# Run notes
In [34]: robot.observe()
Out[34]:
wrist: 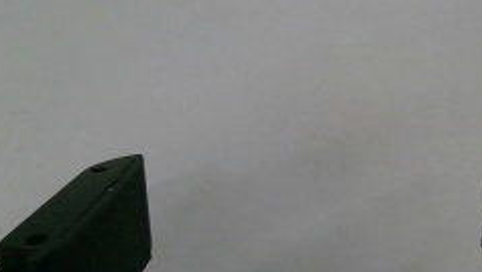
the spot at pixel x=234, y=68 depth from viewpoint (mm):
175
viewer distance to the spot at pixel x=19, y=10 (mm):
190
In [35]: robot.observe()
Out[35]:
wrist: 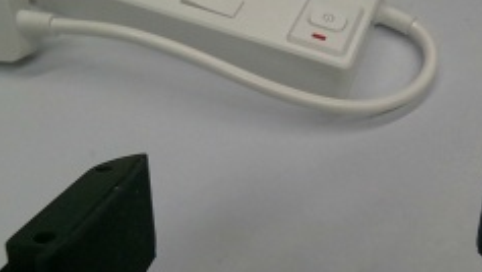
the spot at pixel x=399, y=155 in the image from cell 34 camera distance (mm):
153
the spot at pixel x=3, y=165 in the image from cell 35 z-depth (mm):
210
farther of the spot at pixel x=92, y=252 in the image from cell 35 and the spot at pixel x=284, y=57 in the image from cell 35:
spot at pixel x=284, y=57 in the image from cell 35
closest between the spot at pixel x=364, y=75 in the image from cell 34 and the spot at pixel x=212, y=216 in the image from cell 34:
spot at pixel x=212, y=216 in the image from cell 34
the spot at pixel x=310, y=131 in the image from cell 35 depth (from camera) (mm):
212
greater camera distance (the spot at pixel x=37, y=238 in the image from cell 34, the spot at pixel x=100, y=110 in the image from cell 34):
spot at pixel x=100, y=110 in the image from cell 34
